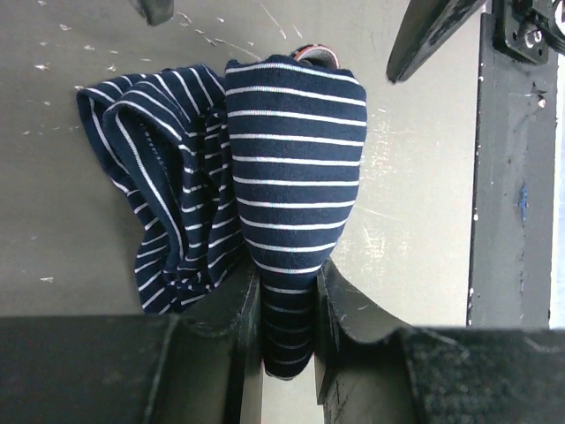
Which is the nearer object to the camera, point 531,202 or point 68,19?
point 68,19

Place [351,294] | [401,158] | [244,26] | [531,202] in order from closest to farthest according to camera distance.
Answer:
[351,294]
[244,26]
[401,158]
[531,202]

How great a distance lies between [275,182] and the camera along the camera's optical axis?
0.099 m

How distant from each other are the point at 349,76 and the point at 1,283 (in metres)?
0.126

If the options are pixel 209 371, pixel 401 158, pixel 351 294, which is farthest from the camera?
pixel 401 158

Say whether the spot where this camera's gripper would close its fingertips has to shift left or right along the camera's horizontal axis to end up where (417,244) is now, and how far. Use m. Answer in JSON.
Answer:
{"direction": "right", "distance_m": 0.080}

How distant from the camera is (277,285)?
10.7 cm

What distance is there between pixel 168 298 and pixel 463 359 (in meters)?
0.114

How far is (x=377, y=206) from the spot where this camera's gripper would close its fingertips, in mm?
72

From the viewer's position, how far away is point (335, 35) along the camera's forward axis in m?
0.178

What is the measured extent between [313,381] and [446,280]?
0.118m

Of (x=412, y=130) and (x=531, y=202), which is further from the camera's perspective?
(x=531, y=202)

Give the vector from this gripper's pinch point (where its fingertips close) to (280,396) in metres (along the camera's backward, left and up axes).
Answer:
(-0.014, 0.004, -0.068)

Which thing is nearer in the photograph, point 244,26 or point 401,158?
point 244,26

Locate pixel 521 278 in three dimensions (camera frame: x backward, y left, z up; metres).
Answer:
(-0.276, -0.189, -0.053)

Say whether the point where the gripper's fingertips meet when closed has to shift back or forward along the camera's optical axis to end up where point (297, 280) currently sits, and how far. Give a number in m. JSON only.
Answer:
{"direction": "back", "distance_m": 0.043}

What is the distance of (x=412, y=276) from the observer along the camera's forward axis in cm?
21.3

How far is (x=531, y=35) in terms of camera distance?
0.269m

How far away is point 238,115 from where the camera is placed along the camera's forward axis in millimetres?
98

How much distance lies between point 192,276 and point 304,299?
0.137 ft

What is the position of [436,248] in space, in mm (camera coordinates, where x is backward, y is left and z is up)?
(-225, -98, -24)

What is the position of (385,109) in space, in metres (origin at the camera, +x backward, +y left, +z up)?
(-0.198, -0.057, 0.059)

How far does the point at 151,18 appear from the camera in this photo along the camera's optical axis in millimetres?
98

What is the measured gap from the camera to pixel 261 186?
0.100 meters

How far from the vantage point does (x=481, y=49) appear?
251 mm

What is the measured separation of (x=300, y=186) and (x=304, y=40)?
10.2 centimetres

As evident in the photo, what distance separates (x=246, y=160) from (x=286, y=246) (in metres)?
0.028
